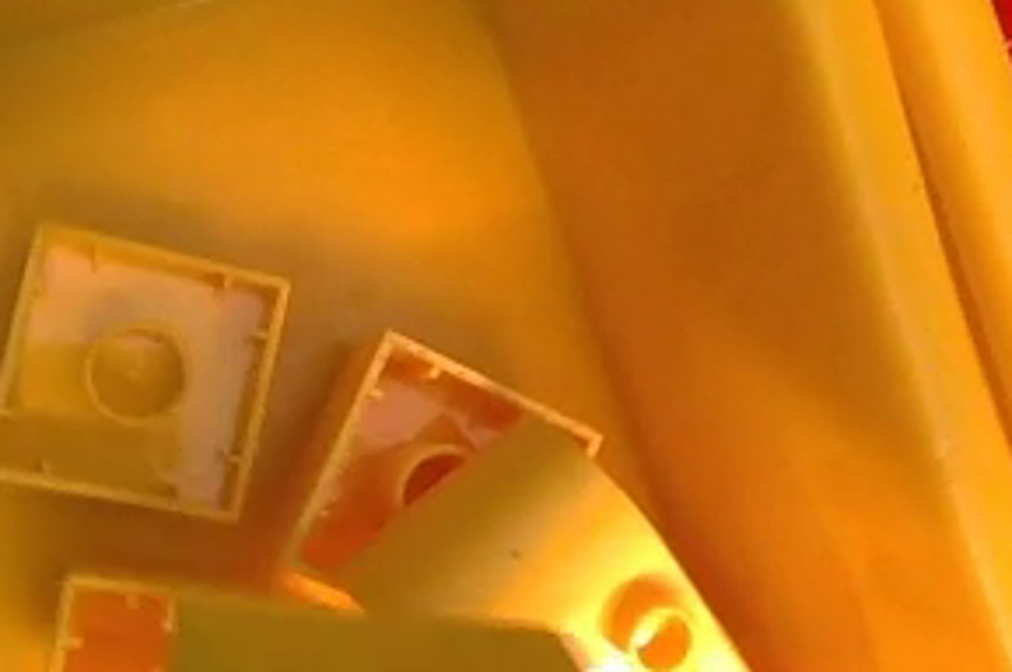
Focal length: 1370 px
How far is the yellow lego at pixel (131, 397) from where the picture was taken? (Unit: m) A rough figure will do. Approx. 0.17 m
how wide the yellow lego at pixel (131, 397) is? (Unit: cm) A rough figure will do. Approx. 3 cm
